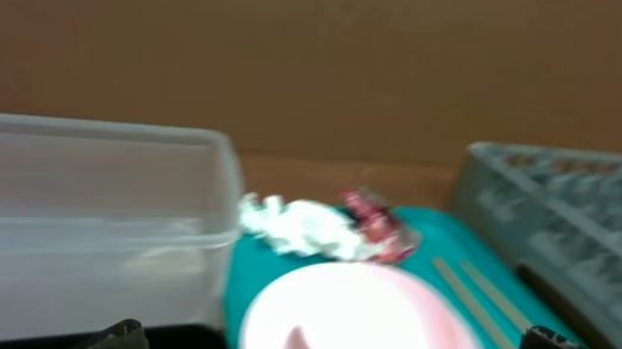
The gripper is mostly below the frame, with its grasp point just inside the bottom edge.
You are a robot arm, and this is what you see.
The gripper must shift which way to line up with the wooden chopstick at <444, 269>, left or right?
Answer: Right.
How far in the gripper's pointing direction does the wooden chopstick at <444, 269> lie beyond the fingertips?
Answer: 28.7 cm.
